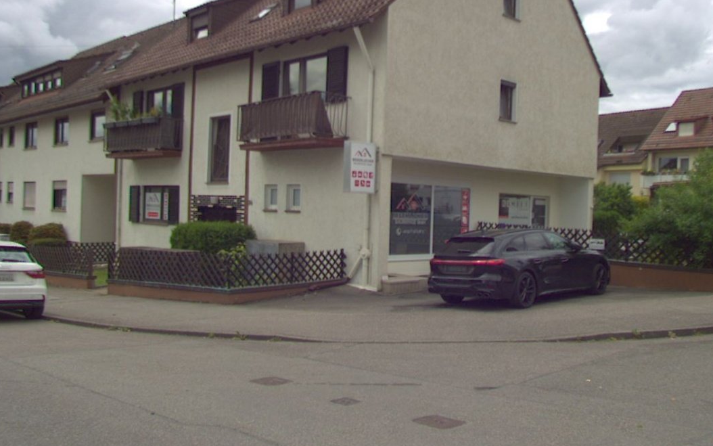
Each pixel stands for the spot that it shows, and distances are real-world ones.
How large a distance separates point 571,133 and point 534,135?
2.10 meters

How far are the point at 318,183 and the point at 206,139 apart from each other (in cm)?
548

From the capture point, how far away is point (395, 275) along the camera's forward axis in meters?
15.2

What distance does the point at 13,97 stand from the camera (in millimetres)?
34415

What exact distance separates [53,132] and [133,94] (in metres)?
7.57

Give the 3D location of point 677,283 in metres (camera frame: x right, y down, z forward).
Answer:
(7.26, 1.32, 15.32)

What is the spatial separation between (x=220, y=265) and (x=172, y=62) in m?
8.86

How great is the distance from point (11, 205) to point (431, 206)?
80.0 ft

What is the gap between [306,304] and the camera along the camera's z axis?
12.0 m

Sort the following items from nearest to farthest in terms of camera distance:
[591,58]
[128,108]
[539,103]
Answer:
[539,103]
[591,58]
[128,108]

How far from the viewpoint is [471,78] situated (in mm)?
17165

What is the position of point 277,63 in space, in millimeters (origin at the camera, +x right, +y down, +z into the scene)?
(-2157, -4207, 18154)

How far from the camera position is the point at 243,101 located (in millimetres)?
17749

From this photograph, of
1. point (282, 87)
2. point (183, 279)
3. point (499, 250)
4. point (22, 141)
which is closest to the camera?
point (499, 250)

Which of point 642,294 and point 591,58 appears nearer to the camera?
point 642,294

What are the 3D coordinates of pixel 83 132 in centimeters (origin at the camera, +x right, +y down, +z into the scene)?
(-1096, -351, 2702)

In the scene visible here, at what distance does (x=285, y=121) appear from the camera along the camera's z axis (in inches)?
634

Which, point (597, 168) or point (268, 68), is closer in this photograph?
point (268, 68)

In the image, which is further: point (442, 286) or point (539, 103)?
point (539, 103)

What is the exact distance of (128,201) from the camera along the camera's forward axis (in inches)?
954

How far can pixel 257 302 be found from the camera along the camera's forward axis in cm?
1219

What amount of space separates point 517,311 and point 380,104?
610cm

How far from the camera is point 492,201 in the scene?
19.9 meters
